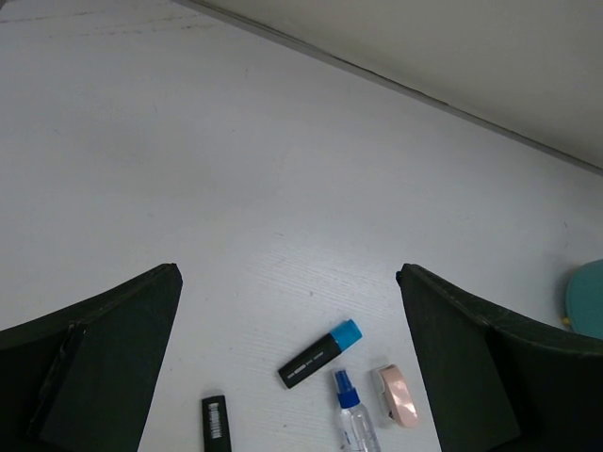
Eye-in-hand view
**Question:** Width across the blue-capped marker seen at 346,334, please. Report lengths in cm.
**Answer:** 2.6 cm.

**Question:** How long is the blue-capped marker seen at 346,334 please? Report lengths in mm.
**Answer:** 104 mm.

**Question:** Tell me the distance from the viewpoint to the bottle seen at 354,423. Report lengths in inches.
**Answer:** 15.8 in.

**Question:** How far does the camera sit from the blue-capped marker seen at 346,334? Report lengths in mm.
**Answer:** 427 mm.

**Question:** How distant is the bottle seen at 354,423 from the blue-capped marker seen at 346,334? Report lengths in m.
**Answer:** 0.094 m.

